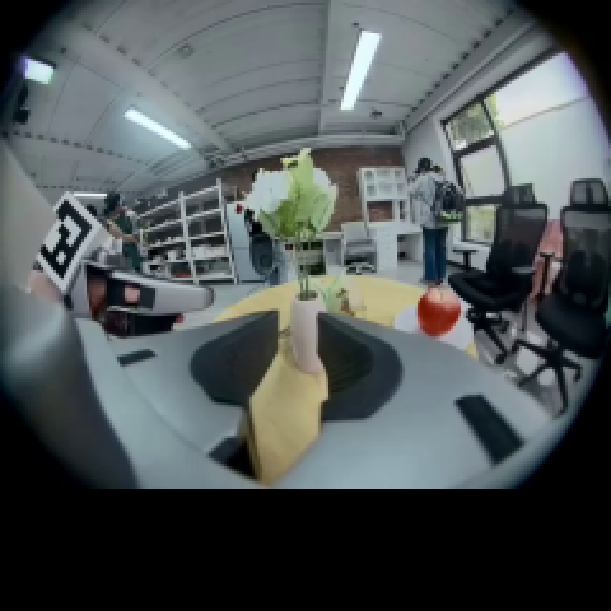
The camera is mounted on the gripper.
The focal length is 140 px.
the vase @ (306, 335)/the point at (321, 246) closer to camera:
the vase @ (306, 335)
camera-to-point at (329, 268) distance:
2.6 m
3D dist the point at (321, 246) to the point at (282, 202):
2.7 m
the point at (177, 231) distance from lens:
3.0 m
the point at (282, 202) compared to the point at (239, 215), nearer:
the point at (282, 202)
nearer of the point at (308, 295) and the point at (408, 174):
the point at (308, 295)
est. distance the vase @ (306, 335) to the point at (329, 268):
2.5 m
